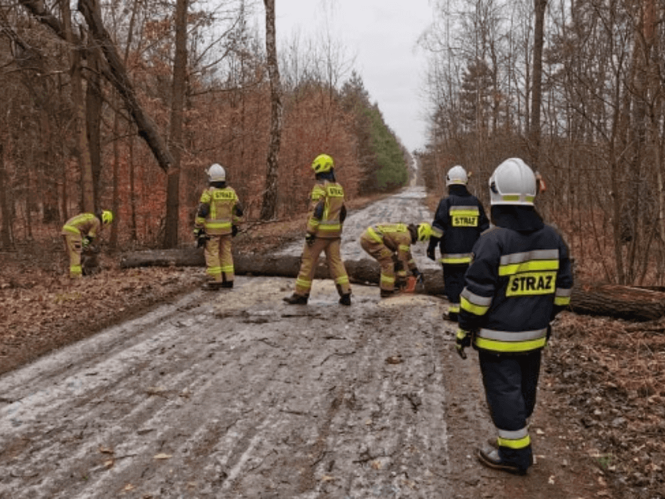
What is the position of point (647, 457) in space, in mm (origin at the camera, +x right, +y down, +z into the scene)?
(2274, 1501, 3796)

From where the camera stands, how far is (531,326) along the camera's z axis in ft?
11.8

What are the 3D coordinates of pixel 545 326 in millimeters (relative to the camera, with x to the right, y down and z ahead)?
(1507, 541, 3703)

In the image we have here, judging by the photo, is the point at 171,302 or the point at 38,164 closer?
the point at 171,302

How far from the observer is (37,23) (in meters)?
14.1

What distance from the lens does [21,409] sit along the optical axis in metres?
4.48

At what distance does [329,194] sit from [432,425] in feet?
14.7

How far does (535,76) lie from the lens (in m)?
16.3

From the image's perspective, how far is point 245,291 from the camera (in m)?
9.36

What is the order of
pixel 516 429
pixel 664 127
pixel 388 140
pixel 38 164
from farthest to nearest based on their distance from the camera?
pixel 388 140 > pixel 38 164 > pixel 664 127 > pixel 516 429

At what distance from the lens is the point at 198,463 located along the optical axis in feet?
12.0

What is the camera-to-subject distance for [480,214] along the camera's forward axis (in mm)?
7316

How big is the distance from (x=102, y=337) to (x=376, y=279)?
5.08 metres

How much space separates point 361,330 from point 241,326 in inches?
64.8

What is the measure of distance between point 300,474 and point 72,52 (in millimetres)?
10444

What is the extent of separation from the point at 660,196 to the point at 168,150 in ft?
34.7

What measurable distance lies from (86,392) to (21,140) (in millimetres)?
18826

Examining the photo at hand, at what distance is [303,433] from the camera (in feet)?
13.5

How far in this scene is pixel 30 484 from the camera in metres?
3.37

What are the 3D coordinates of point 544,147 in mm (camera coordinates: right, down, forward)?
(6636, -3191, 16440)

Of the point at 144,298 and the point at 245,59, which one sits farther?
the point at 245,59

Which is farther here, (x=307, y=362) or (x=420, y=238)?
(x=420, y=238)

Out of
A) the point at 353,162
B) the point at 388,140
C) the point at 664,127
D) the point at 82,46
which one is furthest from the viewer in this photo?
the point at 388,140
